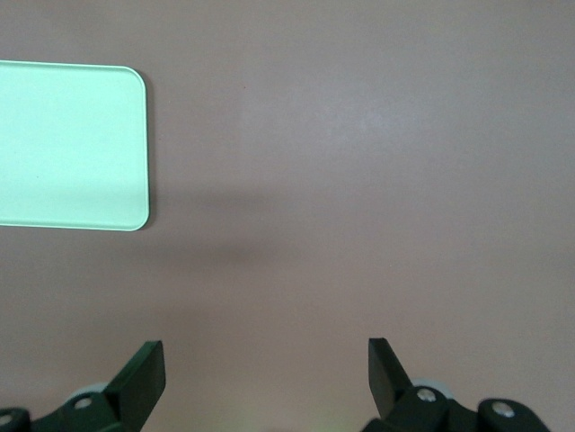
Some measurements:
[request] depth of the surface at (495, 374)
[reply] Approximately 64.3 cm
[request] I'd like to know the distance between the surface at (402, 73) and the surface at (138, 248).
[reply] Approximately 52.8 cm
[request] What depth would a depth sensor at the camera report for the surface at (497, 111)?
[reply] Approximately 55.2 cm
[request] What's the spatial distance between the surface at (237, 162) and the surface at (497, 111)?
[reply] Approximately 42.7 cm
